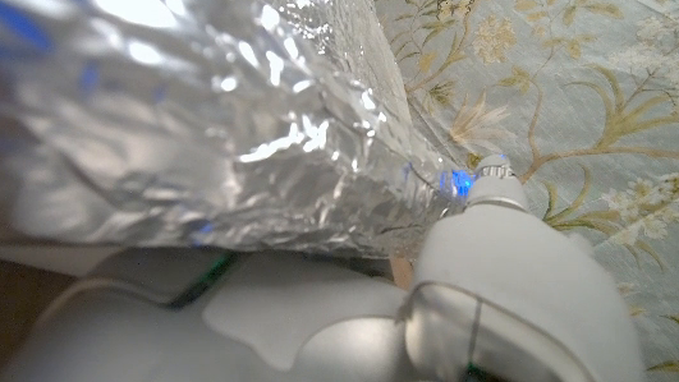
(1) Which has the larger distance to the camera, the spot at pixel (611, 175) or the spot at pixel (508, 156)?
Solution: spot at pixel (508, 156)
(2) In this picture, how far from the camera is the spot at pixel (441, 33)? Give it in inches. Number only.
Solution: 22.6
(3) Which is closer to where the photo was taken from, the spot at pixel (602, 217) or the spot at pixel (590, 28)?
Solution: spot at pixel (602, 217)
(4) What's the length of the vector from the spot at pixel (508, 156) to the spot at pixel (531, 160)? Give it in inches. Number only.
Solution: 1.3
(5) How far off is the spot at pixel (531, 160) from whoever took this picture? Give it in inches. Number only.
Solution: 16.9
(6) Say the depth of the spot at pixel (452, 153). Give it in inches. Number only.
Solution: 20.1
